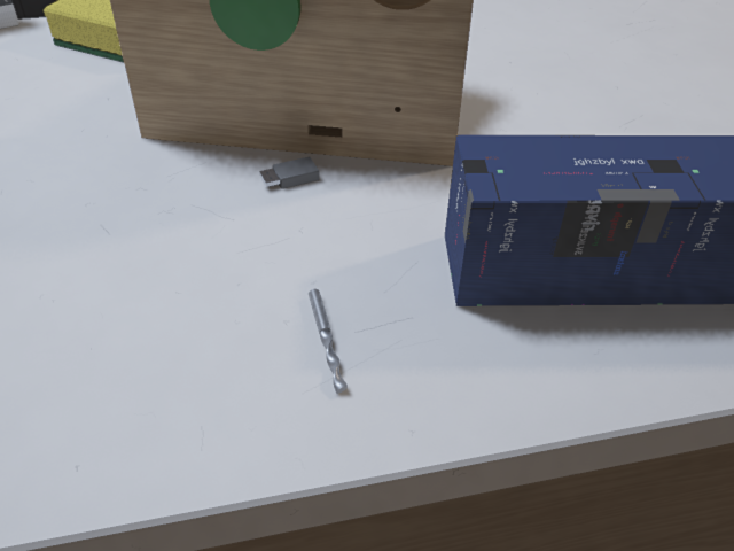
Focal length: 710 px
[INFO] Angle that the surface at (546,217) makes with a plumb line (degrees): 0
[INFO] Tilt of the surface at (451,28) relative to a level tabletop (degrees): 90
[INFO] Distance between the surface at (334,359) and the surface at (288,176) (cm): 15
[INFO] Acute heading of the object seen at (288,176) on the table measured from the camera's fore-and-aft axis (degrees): 66
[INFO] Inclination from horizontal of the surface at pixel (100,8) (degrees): 0
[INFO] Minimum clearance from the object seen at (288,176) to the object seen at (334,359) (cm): 10
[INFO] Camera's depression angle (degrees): 43
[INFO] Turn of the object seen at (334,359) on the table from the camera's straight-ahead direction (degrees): 15
